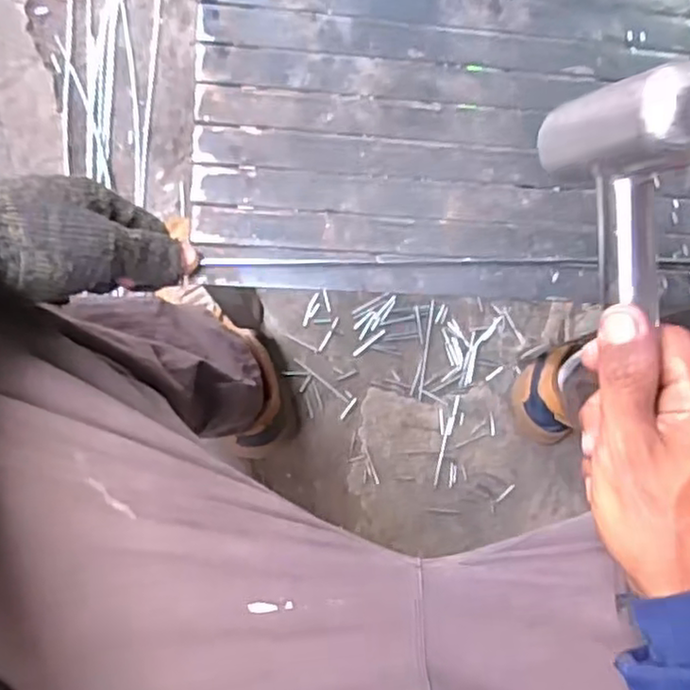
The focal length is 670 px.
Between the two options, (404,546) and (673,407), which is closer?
(673,407)

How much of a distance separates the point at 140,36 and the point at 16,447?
678 mm

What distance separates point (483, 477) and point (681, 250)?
430mm

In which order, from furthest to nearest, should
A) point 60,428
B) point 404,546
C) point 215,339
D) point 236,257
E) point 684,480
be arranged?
point 404,546 → point 215,339 → point 236,257 → point 60,428 → point 684,480

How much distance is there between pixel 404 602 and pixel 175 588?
4.85 inches

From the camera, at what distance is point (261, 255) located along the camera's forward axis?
1.412ft

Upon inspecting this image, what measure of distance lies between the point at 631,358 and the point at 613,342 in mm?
10

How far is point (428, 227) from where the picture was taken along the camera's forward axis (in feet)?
1.436

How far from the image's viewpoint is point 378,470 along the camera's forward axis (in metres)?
0.797

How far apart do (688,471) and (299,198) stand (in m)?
0.281

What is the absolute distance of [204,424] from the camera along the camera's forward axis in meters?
0.612

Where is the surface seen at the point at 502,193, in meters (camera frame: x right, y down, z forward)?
(0.106, -0.098, 0.443)

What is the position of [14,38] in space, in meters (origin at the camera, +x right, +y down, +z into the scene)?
(-0.382, -0.355, 0.859)

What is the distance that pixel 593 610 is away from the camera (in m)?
0.352

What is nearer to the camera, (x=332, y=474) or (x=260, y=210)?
(x=260, y=210)

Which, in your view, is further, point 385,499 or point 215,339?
point 385,499

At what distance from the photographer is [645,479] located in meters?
0.271

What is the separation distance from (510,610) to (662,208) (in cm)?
28.9

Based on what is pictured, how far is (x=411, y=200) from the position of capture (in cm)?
44.0

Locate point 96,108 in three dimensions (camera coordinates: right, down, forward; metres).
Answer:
(-0.288, -0.275, 0.849)

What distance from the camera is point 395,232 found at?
0.437 meters

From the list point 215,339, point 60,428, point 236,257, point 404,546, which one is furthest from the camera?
point 404,546

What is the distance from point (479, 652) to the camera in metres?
0.350
